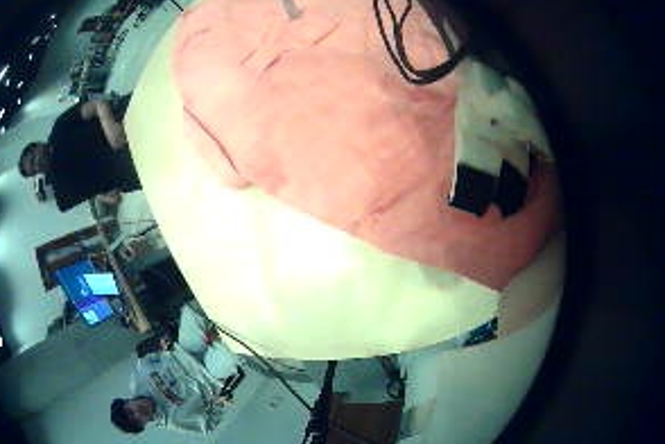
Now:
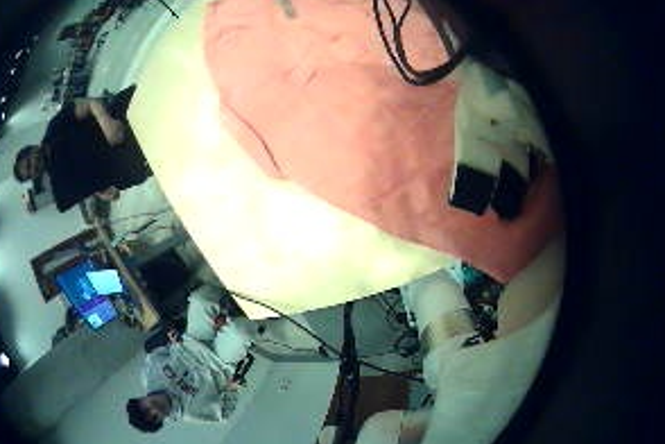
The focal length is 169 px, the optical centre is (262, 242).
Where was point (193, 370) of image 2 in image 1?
[180, 380]
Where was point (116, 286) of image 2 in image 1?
[112, 288]
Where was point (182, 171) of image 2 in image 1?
[164, 191]
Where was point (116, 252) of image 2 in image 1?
[114, 256]
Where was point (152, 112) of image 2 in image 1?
[142, 123]
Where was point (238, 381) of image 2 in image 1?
[225, 397]
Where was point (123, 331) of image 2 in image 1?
[118, 330]
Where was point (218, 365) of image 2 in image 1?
[206, 379]
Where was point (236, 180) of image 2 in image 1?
[213, 210]
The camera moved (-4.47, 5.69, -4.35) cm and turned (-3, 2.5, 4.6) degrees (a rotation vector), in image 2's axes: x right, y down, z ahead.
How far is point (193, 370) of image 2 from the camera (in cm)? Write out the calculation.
Match in image 1: (180, 380)
Lens distortion: too large to triangulate
Depth by eye ≈ 86.9 cm
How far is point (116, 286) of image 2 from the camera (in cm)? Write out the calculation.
Match in image 1: (112, 288)
Lens distortion: too large to triangulate
Depth by eye ≈ 89.4 cm
